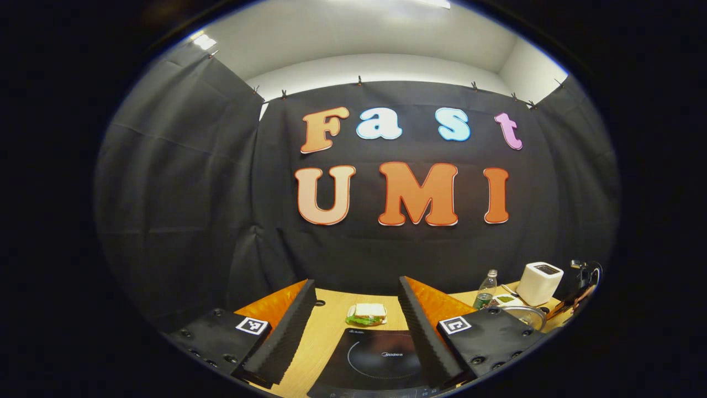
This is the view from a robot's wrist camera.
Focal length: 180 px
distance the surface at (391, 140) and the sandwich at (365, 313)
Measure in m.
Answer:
0.818 m
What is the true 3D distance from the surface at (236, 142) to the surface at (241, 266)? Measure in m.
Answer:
0.731 m
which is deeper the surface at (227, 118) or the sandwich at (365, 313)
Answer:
the surface at (227, 118)
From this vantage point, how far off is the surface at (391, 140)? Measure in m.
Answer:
0.772 m
